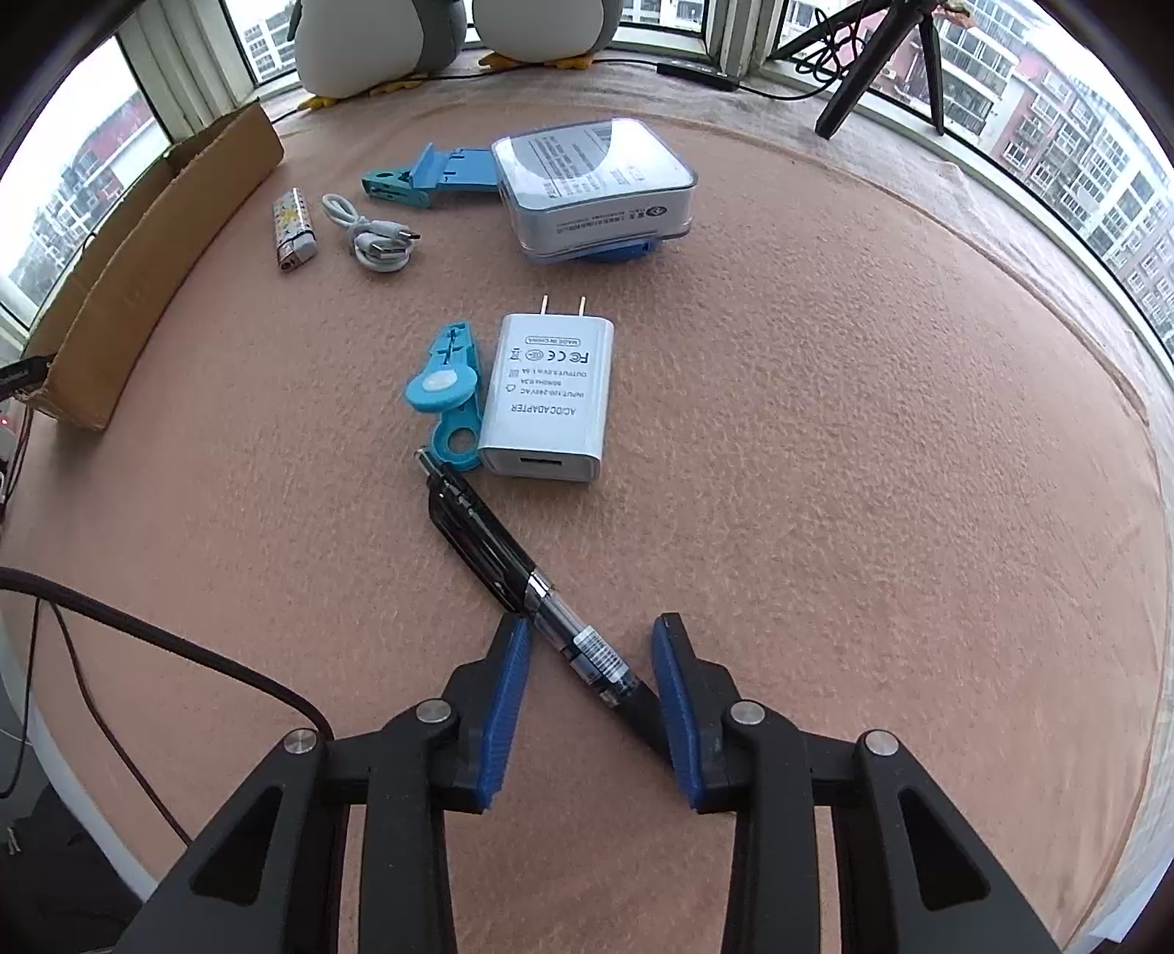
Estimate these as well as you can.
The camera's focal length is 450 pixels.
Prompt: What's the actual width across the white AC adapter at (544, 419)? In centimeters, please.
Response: Roughly 3.5 cm.

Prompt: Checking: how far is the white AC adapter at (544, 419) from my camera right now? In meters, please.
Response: Roughly 0.124 m from the viewpoint.

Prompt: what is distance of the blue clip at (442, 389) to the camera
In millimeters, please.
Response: About 120 mm from the camera.

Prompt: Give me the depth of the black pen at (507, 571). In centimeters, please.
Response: 12.7 cm, roughly.

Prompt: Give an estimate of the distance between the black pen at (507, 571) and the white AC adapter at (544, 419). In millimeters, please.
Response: Around 44 mm, point to point.

